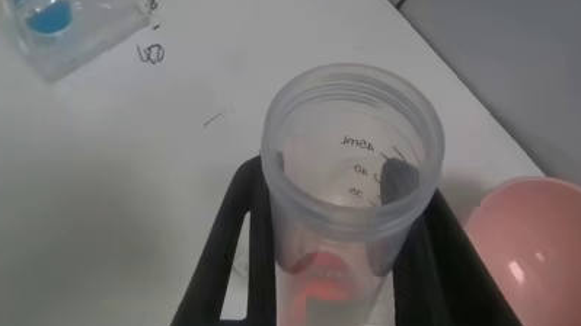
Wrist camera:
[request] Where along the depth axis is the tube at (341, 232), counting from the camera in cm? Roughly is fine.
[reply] 9
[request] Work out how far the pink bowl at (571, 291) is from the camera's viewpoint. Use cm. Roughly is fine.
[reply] 33
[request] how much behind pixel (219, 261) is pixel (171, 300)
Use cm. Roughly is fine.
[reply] 20
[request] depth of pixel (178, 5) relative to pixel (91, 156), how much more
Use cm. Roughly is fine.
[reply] 5
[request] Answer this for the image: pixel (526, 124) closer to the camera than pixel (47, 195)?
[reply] No
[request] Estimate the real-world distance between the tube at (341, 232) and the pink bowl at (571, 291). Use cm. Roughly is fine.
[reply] 32
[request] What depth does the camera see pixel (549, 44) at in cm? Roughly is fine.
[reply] 33
